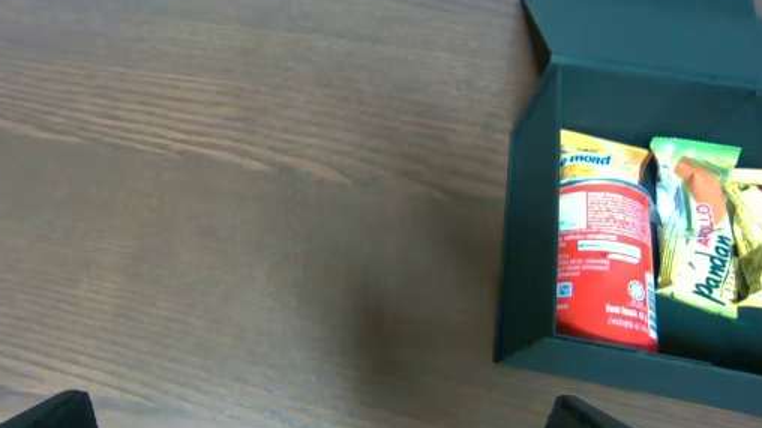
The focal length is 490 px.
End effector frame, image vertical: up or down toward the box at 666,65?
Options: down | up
up
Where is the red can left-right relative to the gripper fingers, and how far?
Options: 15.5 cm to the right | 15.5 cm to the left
15.5 cm to the right
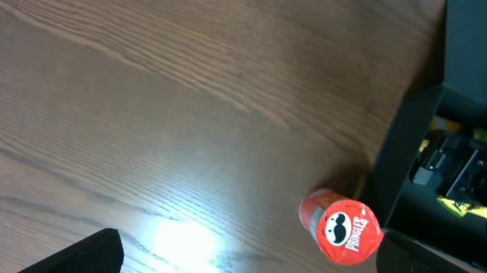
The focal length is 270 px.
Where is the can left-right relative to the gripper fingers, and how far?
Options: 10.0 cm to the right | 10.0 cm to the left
10.0 cm to the right
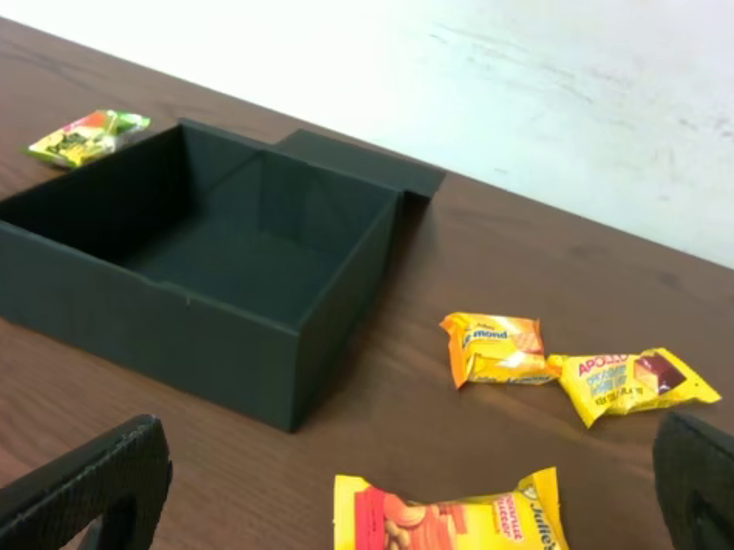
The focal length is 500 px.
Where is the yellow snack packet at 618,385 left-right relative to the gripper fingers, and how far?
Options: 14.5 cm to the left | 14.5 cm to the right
14.5 cm to the right
